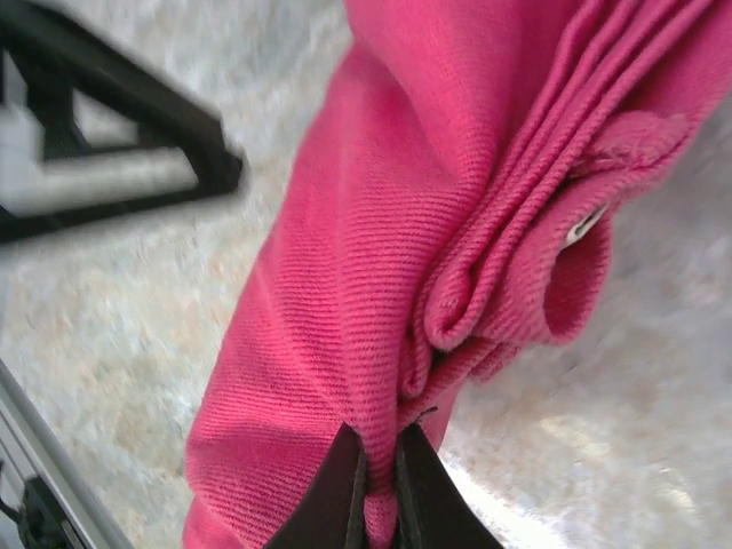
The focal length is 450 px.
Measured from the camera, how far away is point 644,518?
160mm

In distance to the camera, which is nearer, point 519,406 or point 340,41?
point 519,406

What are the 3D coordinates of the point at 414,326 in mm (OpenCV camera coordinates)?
(9, 10, 93)

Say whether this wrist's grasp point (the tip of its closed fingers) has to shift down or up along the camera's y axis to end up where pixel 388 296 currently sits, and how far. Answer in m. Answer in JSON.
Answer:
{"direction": "up", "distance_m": 0.031}

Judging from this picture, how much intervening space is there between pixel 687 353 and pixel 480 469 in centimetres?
9.3

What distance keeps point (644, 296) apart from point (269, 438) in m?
0.137

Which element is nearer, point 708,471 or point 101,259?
point 708,471

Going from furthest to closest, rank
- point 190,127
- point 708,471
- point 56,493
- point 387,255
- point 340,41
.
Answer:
point 56,493, point 340,41, point 708,471, point 190,127, point 387,255

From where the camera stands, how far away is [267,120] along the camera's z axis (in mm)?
270

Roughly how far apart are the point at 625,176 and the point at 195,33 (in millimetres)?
315

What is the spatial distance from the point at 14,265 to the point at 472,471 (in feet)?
1.767

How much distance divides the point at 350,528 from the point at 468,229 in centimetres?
6.4

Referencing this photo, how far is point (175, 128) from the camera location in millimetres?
113

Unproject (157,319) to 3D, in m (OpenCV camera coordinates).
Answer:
(-0.160, 0.033, 0.334)

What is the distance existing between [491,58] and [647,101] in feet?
0.144

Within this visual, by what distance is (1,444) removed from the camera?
507 mm

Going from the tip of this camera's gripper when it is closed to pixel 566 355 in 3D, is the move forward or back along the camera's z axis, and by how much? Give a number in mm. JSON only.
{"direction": "forward", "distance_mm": 80}

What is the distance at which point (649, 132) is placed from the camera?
0.097 metres

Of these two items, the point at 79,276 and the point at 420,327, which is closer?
the point at 420,327

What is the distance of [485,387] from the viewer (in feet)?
0.632

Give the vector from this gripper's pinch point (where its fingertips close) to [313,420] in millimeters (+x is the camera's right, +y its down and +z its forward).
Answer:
(-15, -2, 8)

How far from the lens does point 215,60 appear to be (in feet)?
0.980

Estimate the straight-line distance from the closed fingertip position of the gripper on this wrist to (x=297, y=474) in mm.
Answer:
21

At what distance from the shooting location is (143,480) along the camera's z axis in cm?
34.4

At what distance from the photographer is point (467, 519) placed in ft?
0.185

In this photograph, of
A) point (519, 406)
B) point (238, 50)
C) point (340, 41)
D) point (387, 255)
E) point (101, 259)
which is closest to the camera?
point (387, 255)

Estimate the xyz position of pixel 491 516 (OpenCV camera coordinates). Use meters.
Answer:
(0.051, 0.103, 0.191)
